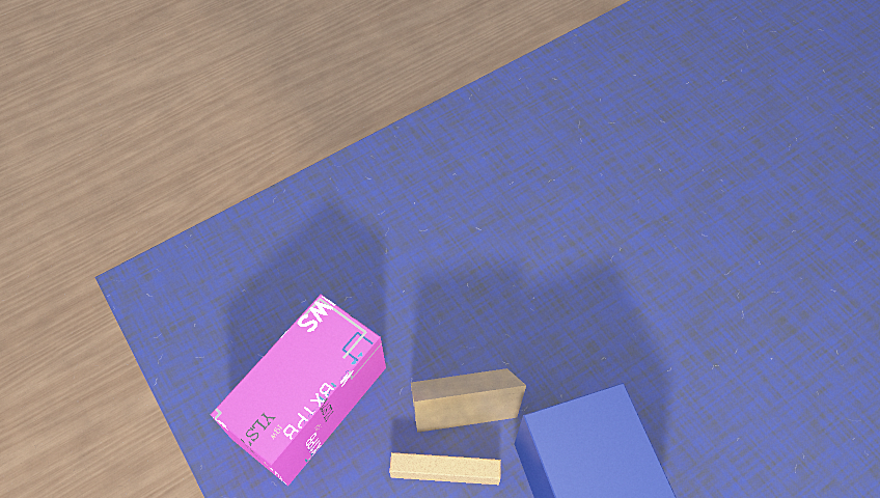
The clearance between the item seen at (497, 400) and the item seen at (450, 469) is 22 mm.
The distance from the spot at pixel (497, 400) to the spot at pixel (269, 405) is 160 mm.
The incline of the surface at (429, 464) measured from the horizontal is 0 degrees.
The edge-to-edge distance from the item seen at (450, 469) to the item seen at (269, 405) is 49 mm.
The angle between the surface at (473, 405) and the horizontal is 90 degrees.
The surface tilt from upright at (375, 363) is 0 degrees.
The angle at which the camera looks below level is 61 degrees.
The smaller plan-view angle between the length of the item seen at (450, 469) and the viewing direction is 86 degrees.
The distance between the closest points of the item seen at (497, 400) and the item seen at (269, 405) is 23 mm.
